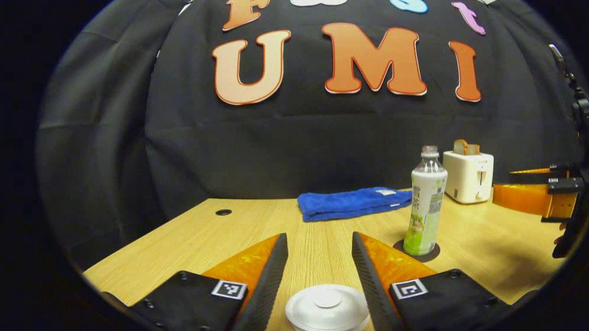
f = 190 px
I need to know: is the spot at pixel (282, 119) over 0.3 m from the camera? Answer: yes
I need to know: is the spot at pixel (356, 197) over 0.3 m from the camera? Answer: yes
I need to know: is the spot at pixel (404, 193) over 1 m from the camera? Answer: no
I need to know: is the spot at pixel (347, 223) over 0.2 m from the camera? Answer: yes
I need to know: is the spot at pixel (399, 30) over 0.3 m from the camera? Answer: yes
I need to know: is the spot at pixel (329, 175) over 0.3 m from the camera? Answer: yes
